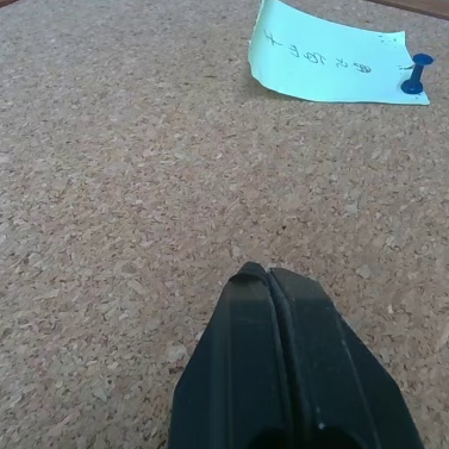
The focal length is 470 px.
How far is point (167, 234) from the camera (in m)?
0.121
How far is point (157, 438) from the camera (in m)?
0.087
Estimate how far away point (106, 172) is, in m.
0.138
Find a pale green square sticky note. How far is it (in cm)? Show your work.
Pixel: (331, 60)
Endpoints: (257, 15), (414, 105)
Size in the image = √((414 - 257)² + (105 - 15)²) = 181 px
Real size ≈ 6.8 cm
Depth = focal length · real size / size in the image = 470 · 6.8 / 181 = 17.7 cm
